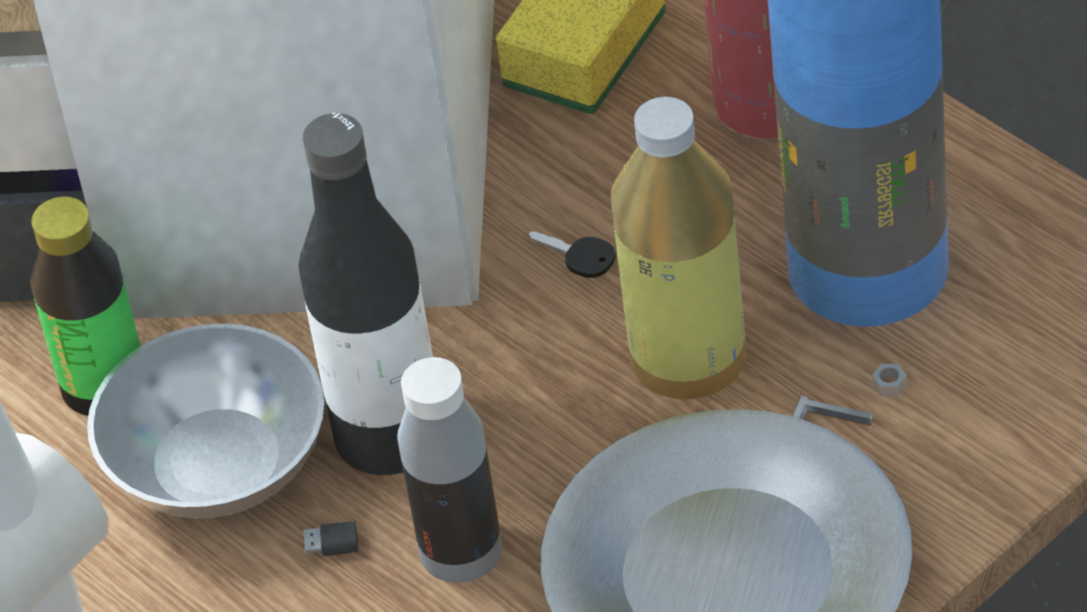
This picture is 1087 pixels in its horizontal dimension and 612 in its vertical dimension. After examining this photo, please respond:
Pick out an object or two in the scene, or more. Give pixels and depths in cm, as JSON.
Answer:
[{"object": "hex key", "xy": [830, 411], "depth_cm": 220.2}, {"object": "bowl", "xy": [206, 420], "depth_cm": 224.1}]

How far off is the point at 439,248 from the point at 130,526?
0.739 ft

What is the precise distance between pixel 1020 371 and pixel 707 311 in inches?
6.93

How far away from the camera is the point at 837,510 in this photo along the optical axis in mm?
2152

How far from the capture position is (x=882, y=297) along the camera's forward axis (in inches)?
87.74

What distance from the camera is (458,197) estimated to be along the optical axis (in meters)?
2.223

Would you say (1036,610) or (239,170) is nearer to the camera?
(239,170)

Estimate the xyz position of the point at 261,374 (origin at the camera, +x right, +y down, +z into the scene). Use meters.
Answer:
(-0.152, 0.037, 2.238)

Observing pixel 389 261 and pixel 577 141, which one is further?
pixel 577 141

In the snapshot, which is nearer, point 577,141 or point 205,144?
point 205,144

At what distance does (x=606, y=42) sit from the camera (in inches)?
92.70

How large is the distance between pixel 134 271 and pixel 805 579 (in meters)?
0.417

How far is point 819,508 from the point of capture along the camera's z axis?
215.8cm

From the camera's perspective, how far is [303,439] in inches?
86.87

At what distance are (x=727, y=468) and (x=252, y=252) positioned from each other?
29.0 cm

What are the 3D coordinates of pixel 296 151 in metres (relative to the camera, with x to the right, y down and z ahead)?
(-0.131, -0.082, 2.195)

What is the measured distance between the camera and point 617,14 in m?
2.365

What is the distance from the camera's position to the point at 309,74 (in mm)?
2151
